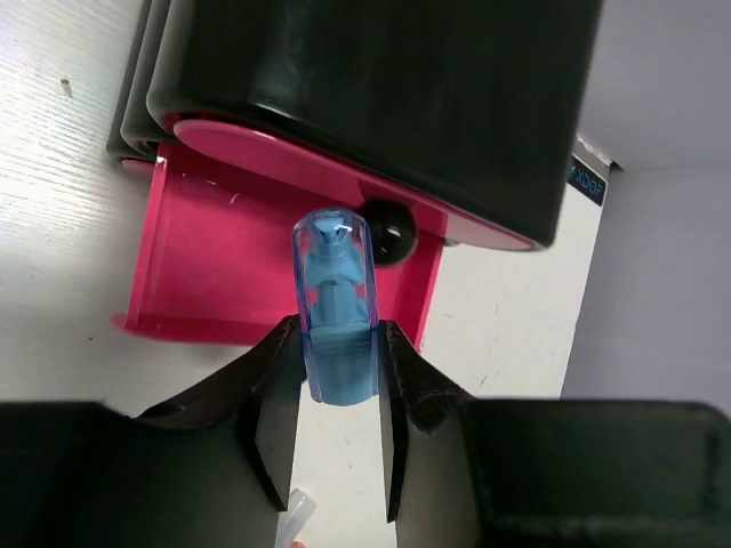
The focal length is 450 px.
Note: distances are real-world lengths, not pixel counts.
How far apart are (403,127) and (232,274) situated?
12.3 centimetres

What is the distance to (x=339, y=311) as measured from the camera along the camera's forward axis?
0.435 feet

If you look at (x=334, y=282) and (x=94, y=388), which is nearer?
(x=334, y=282)

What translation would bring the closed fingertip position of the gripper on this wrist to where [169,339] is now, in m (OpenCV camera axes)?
(-0.077, 0.010, 0.047)

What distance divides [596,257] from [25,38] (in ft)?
2.179

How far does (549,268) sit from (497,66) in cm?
40.6

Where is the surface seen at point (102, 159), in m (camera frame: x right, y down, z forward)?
(-0.150, -0.070, 0.261)

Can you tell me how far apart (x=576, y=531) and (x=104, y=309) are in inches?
11.55

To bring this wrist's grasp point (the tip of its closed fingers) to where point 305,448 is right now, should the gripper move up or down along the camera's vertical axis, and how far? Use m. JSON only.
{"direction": "down", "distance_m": 0.121}

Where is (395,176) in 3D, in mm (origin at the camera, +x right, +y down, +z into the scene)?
(14, -35, 156)

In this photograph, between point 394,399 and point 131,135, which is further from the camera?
point 131,135

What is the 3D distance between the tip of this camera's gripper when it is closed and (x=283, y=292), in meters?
0.111

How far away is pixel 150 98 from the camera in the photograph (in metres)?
0.131

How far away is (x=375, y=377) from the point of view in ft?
0.503

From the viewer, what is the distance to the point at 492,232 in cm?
19.6

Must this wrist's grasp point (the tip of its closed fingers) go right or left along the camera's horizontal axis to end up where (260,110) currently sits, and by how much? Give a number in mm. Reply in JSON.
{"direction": "left", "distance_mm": 21}

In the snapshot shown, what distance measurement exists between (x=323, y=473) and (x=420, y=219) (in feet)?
0.863

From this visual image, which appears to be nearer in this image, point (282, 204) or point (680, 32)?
point (282, 204)

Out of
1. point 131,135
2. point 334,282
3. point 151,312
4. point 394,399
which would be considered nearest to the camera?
point 394,399

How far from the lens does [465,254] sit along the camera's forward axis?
449mm

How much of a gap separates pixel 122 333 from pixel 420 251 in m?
0.194

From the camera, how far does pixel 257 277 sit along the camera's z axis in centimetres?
24.3

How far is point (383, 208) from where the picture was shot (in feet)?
0.585

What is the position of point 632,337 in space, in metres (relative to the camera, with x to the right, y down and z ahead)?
(0.357, 0.076, 0.576)

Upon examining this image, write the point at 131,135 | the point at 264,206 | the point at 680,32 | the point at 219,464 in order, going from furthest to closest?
the point at 680,32 > the point at 264,206 > the point at 131,135 > the point at 219,464

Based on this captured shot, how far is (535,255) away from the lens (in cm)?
51.8

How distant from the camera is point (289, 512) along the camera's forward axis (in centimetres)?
35.2
